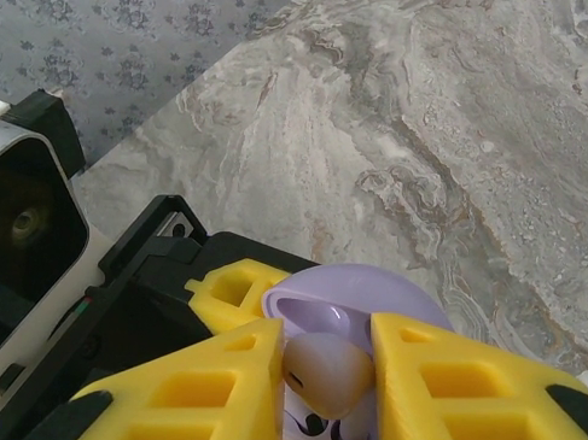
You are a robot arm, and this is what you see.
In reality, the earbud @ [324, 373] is 1.7 cm wide.
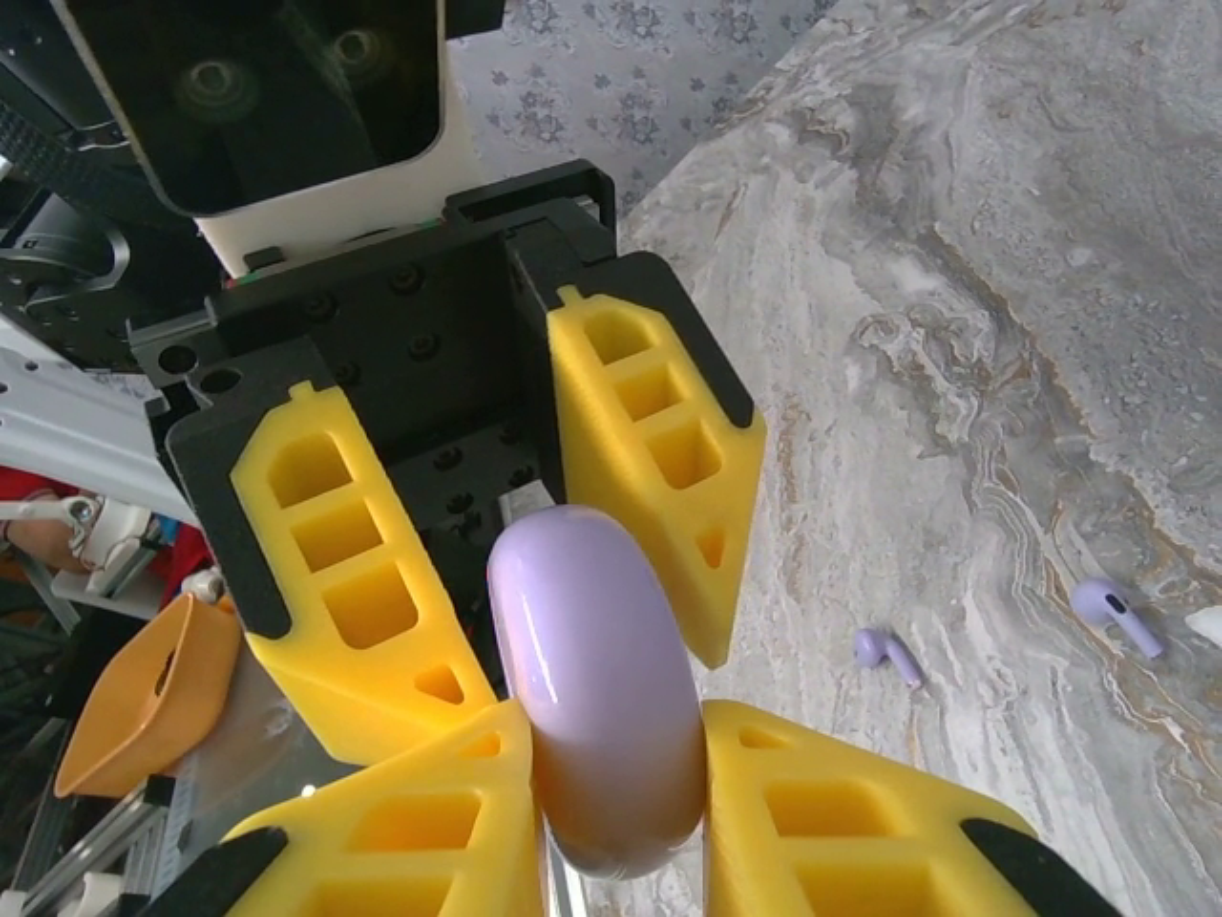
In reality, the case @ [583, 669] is 1.8 cm wide.
